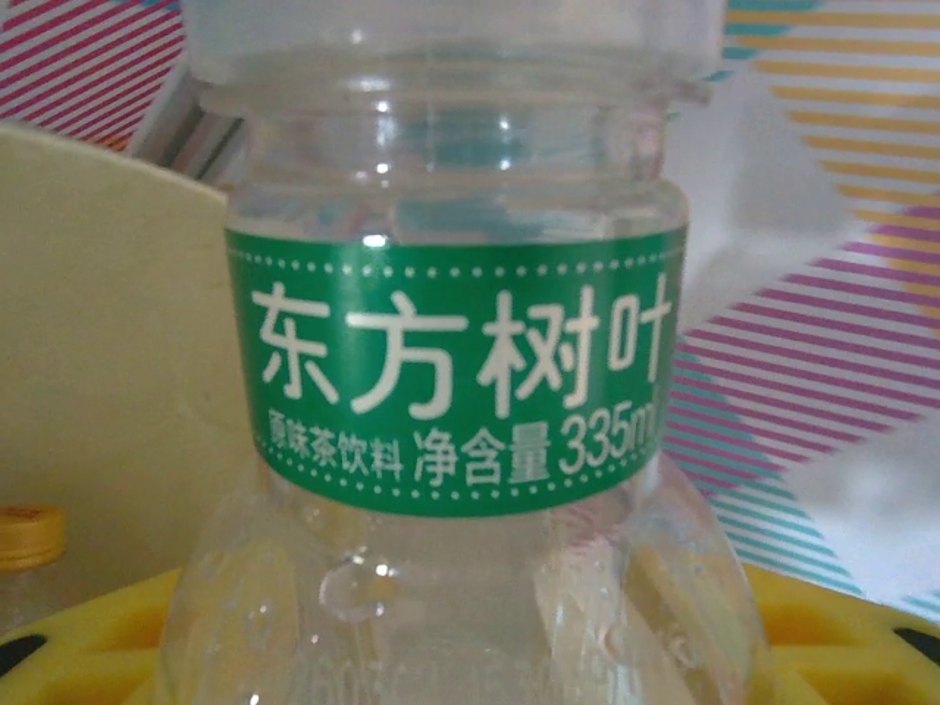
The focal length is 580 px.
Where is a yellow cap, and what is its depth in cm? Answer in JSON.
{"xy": [34, 528], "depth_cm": 22.2}
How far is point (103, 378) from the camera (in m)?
0.20
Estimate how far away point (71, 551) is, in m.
0.24
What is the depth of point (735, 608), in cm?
6.8
